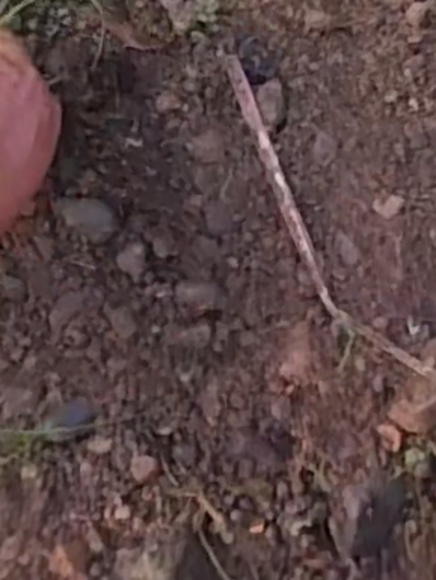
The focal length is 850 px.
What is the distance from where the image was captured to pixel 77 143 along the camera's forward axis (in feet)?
1.67

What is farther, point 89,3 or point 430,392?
point 89,3

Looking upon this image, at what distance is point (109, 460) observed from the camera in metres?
0.49

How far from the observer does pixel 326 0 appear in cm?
52.9

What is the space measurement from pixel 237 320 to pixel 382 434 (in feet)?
0.37

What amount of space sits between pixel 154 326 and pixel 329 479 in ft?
0.46

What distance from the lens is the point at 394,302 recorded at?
498 mm

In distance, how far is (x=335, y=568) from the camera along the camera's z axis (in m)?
0.49

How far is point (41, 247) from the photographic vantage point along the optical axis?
1.663 feet

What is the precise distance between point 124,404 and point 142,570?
0.307 ft

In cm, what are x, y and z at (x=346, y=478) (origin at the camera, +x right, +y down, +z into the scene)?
(7.5, 11.0, 49.0)

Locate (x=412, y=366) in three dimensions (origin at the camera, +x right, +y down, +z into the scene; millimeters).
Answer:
(114, 45, 486)

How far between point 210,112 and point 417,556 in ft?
0.96

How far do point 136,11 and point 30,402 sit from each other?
24.8 centimetres

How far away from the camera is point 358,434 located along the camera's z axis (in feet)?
1.62

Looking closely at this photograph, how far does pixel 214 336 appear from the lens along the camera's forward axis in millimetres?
521

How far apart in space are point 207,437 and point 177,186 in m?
0.15

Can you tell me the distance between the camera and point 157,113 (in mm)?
516

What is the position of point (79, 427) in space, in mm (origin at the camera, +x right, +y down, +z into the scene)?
(-79, 79, 497)
